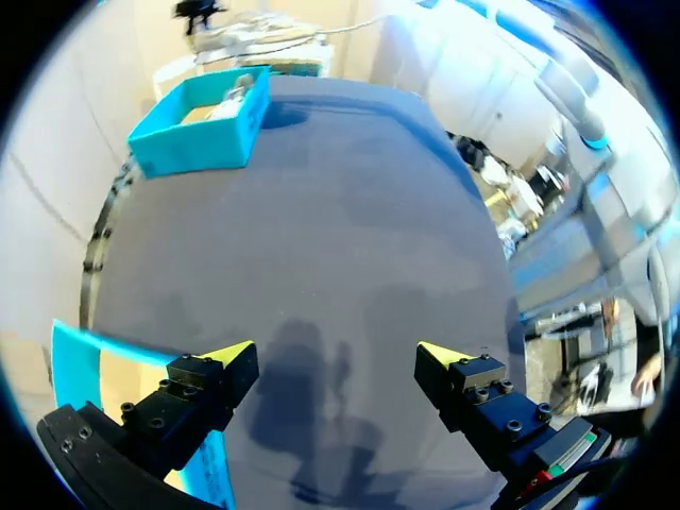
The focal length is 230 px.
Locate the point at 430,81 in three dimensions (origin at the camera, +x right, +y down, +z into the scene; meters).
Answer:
(0.891, -1.712, 1.498)

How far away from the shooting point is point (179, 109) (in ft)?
1.51

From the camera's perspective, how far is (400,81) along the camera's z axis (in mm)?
1579

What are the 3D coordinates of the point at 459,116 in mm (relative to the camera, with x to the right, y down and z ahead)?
(1295, -1530, 1765)

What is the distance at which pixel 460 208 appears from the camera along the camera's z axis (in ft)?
1.66

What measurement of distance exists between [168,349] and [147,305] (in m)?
0.09

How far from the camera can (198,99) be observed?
0.51 meters

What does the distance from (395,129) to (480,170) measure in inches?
75.59

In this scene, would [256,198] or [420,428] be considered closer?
[420,428]

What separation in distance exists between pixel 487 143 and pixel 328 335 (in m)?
2.83

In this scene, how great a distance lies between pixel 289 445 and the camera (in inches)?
9.77

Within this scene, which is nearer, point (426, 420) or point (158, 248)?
point (426, 420)

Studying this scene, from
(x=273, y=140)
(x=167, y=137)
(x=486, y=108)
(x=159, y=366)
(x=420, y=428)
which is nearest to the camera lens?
(x=159, y=366)

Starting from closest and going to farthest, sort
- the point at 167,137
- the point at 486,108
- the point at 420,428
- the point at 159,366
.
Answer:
the point at 159,366, the point at 420,428, the point at 167,137, the point at 486,108

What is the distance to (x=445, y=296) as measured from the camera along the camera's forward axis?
0.39 m

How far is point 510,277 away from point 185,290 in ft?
2.33

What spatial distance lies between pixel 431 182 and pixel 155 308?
679 mm

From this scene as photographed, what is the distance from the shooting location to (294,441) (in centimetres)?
25.3

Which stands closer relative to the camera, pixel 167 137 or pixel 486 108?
pixel 167 137

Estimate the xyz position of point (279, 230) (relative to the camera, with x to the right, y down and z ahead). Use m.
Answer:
(-0.105, -0.055, 0.397)

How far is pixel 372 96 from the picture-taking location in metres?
0.72

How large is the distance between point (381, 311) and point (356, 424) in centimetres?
19.3

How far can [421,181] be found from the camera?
521mm
